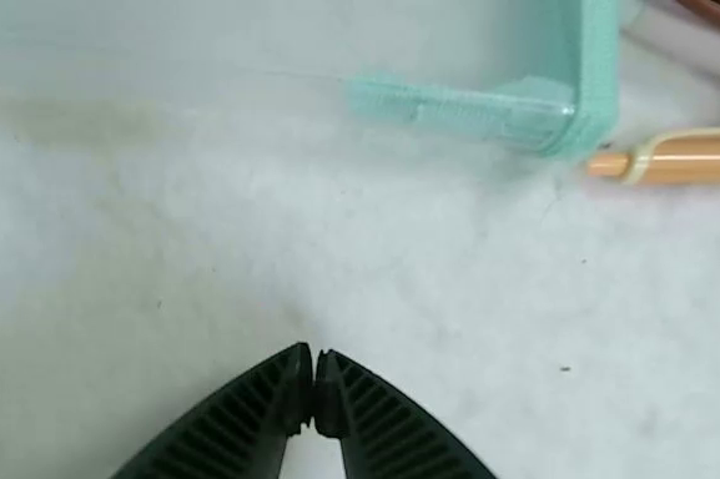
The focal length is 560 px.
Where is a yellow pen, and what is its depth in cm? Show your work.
Location: (673, 155)
Endpoints: (660, 134), (660, 185)
Size in the image = 185 − 134 = 51 px
Actual size ≈ 1.6 cm
Depth = focal length × actual size ÷ size in the image = 560 × 1.6 ÷ 51 = 17.6 cm
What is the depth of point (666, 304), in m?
0.191
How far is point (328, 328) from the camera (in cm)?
18.2
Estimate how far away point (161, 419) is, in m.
0.176
